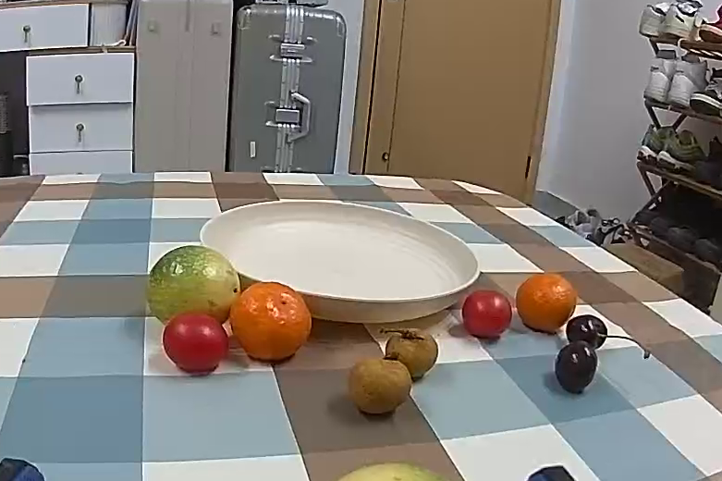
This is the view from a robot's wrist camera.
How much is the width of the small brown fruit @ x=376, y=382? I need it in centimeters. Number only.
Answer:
2.9
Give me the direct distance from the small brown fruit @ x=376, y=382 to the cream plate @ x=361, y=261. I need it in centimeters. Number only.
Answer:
19.2
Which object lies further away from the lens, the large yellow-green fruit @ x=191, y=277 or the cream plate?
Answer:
cream plate
